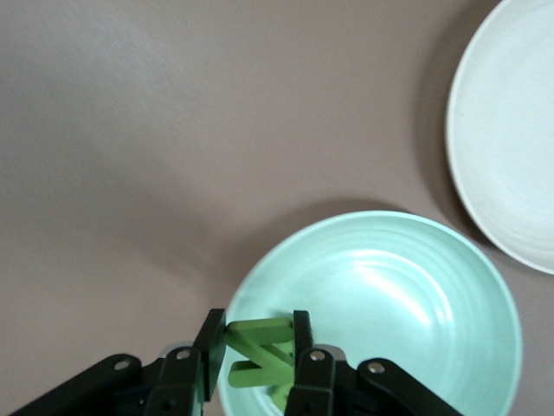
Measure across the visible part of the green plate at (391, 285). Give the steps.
Actual size ~ 17.5 cm
Opposite edges: (274, 248), (521, 347)
Apparent size = sqrt((521 - 274)**2 + (347 - 248)**2) = 266 px
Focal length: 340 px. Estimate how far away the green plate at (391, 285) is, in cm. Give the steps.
Depth = focal length * actual size / apparent size = 340 * 17.5 / 266 = 22.4 cm
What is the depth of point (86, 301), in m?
0.23
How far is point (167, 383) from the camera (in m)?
0.10
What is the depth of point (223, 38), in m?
0.22
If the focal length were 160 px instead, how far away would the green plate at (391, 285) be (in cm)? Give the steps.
Depth = focal length * actual size / apparent size = 160 * 17.5 / 266 = 10.5 cm
